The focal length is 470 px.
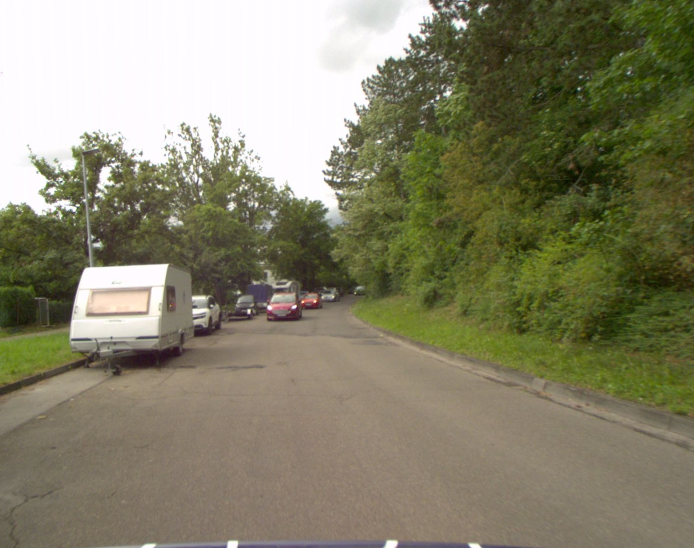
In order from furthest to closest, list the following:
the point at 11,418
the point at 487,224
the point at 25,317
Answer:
the point at 25,317 > the point at 487,224 > the point at 11,418

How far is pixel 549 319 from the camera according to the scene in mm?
10757

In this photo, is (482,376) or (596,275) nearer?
(596,275)

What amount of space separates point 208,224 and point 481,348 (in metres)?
30.8

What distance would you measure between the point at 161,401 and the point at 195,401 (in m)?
0.60

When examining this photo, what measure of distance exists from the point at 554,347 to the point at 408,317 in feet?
32.5

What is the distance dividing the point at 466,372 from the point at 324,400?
354cm

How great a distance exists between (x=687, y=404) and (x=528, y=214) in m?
9.25

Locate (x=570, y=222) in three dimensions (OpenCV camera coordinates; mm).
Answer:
(5627, -1304, 14442)

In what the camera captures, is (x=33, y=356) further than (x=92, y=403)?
Yes

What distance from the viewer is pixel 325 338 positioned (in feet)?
60.8

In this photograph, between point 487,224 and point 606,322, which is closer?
point 606,322

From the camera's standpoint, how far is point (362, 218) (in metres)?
35.3

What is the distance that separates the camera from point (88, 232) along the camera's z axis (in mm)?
15093

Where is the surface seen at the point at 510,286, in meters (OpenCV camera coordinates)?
(3.45, 0.32, 11.76)

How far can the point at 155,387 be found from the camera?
8.32 meters

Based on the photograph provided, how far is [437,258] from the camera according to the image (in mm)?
18978

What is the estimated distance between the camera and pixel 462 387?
902cm

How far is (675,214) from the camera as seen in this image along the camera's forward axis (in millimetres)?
6969

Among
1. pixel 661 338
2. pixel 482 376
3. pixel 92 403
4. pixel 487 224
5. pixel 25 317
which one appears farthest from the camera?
pixel 25 317

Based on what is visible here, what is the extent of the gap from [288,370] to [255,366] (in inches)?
40.9

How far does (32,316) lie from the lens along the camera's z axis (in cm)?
2404

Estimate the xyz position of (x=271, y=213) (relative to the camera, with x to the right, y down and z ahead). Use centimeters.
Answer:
(-877, -668, 5197)
